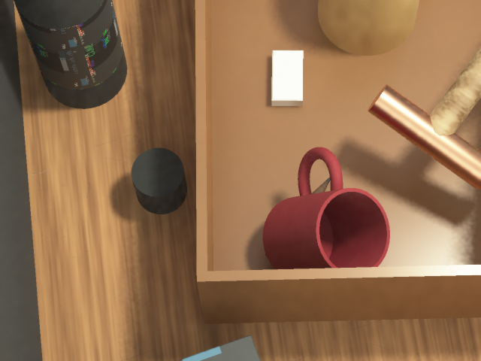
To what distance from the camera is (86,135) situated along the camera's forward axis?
1.15 m

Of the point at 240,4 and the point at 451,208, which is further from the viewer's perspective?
the point at 240,4

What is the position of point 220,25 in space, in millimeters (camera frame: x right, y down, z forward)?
(-18, -142, 1184)

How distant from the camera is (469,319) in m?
1.08

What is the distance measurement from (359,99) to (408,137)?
115mm

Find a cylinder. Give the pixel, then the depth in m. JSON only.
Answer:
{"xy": [159, 180], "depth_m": 1.086}

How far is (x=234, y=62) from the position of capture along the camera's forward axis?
1.17 meters

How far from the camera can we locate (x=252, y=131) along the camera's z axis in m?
1.14

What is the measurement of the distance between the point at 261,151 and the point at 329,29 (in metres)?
0.13

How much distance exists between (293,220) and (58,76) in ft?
0.79

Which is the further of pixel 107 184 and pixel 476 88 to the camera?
pixel 107 184

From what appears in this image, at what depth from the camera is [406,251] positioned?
110.0 centimetres

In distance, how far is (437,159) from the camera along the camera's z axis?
1050 millimetres

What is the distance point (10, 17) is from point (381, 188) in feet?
1.20

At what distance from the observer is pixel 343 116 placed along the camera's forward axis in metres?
1.15

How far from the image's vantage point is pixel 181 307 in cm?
109.0

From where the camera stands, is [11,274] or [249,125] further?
[249,125]

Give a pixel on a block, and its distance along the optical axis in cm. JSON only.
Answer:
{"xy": [287, 78], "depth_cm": 114.7}

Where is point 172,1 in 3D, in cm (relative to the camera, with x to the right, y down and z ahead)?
(-6.3, -16.5, 119.7)
